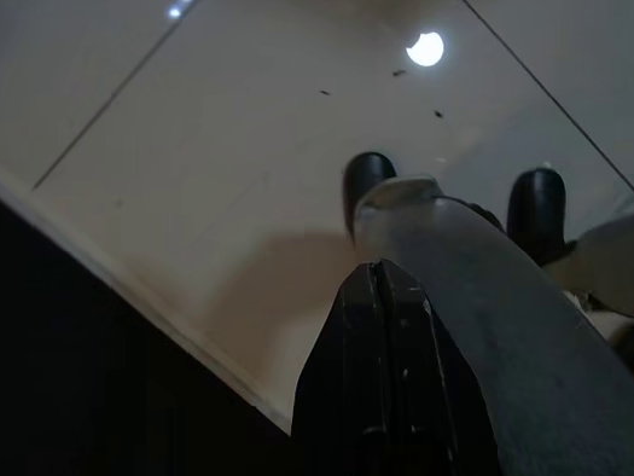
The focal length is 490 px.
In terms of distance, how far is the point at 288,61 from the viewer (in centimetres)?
58.9

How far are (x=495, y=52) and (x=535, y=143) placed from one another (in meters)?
0.122

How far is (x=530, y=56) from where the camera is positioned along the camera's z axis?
58.5cm

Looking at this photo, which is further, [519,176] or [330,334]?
[519,176]

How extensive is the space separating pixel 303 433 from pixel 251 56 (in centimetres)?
57.8

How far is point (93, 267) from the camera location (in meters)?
0.626

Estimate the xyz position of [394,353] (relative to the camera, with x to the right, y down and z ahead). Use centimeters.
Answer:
(1.2, 1.8, 7.7)

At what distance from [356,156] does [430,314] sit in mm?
533

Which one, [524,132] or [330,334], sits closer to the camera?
[330,334]

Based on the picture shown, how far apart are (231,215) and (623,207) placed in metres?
0.506

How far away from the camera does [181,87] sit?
59.9cm

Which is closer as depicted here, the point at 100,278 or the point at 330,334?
the point at 330,334

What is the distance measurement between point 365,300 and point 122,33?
605mm

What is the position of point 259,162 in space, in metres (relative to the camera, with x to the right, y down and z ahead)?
(-0.070, -0.092, 0.611)

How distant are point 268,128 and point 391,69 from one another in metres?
0.164

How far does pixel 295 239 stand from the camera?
62.7 cm

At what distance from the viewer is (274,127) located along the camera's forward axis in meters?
0.603

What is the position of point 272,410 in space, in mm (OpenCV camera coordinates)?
(-58, 226, 659)

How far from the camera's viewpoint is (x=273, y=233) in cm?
62.6

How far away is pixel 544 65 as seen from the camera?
58.7 cm

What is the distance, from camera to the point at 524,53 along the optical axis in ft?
1.918
